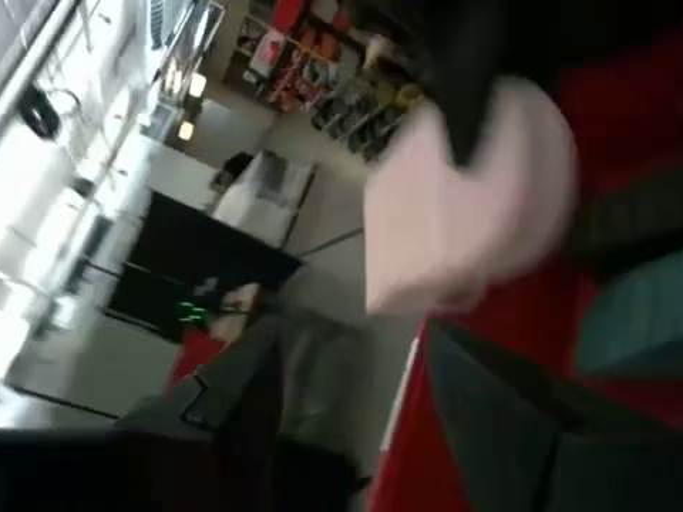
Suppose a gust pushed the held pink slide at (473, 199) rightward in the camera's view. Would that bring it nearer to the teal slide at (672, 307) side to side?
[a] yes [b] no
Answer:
[a]
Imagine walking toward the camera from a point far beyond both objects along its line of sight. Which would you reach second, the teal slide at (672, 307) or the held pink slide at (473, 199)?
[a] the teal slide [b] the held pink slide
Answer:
[b]
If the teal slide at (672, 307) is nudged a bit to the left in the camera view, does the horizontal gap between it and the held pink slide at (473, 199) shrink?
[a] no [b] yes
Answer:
[b]
